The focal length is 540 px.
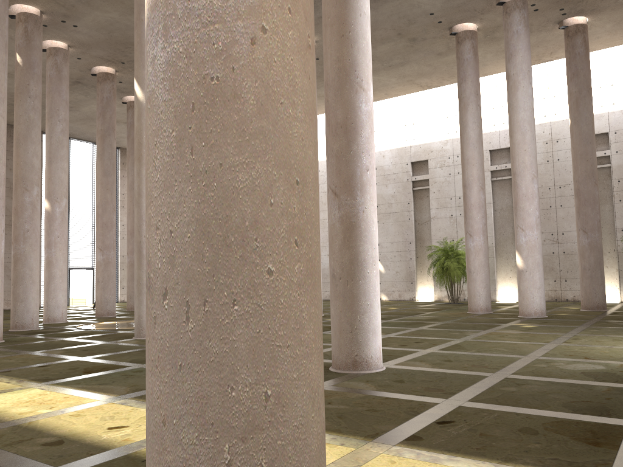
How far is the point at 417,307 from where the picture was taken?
76.0 feet

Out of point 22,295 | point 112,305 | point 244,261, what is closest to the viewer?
point 244,261

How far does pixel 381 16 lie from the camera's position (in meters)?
19.0

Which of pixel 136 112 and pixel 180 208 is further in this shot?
pixel 136 112

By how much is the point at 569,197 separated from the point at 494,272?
4.80 metres

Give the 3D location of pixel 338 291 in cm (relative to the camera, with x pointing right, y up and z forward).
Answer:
(42, -90, 838)

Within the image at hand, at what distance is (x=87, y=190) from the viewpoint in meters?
34.8

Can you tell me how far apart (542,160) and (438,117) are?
577 cm

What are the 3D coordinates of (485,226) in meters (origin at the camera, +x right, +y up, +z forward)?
(6.23, 0.25, 19.28)

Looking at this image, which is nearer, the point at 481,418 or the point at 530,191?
the point at 481,418

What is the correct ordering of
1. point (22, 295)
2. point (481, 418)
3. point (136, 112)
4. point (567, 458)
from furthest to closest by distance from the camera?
1. point (22, 295)
2. point (136, 112)
3. point (481, 418)
4. point (567, 458)

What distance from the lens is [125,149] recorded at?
37.0 m

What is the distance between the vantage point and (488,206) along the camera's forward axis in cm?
2626

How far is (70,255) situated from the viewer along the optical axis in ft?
110

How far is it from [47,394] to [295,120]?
6512 millimetres

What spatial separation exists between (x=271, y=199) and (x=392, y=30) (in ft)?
64.5

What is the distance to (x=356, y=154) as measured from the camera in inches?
332

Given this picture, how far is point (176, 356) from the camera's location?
2140 mm

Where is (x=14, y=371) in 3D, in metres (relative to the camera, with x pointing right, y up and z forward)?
(-5.00, -2.34, 9.10)

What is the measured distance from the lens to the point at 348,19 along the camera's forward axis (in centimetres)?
860

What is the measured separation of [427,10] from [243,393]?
18965 mm

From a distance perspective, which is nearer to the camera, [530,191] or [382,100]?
[530,191]

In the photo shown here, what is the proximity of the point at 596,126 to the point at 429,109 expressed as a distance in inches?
316
